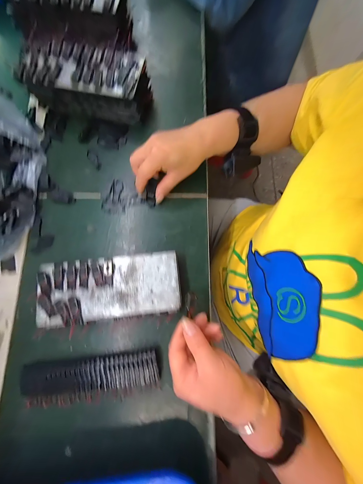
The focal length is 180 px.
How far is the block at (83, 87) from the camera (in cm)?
31.3
